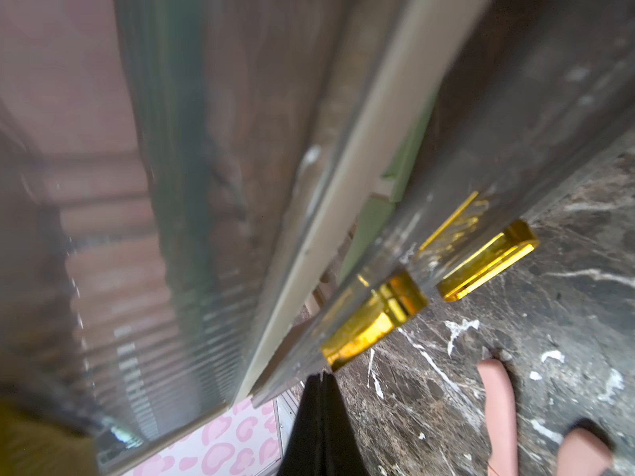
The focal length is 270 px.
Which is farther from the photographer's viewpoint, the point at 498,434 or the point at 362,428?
the point at 362,428

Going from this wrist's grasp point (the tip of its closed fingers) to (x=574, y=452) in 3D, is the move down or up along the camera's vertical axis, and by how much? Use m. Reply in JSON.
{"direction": "down", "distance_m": 0.063}

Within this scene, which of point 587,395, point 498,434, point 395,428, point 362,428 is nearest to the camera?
point 587,395

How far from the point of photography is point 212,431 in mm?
576

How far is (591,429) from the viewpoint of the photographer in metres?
0.149

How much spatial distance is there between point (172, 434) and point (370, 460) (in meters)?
0.331

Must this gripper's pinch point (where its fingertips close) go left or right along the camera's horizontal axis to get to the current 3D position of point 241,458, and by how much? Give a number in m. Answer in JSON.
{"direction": "left", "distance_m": 0.182}

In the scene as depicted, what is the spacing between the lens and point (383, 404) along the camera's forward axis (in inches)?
11.83

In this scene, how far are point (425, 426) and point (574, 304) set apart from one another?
0.585 ft

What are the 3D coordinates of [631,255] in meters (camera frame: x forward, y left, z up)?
(0.123, -0.146, -0.007)

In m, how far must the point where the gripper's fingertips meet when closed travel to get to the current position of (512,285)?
0.143

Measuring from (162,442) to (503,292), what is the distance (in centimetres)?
20.1

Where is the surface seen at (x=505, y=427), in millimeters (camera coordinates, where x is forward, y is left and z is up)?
(181, -129, -121)

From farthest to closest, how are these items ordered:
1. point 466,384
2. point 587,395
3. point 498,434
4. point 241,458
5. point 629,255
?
1. point 241,458
2. point 466,384
3. point 498,434
4. point 587,395
5. point 629,255

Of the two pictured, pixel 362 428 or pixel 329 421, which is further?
pixel 362 428

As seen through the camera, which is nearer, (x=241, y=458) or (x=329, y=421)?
(x=329, y=421)

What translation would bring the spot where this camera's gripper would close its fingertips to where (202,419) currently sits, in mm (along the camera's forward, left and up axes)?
(26, 53, -25)

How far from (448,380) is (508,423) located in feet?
0.155

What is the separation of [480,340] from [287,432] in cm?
56.7

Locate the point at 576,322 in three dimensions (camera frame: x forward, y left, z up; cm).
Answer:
(14.5, -14.2, -4.3)

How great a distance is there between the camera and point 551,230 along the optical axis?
0.477 ft

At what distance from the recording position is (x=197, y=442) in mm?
561

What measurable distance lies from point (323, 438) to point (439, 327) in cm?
18.3

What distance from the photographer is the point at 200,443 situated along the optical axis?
1.853 feet

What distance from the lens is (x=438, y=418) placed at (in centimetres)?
23.8

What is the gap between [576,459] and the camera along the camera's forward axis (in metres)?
0.150

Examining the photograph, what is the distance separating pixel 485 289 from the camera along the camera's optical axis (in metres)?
0.181
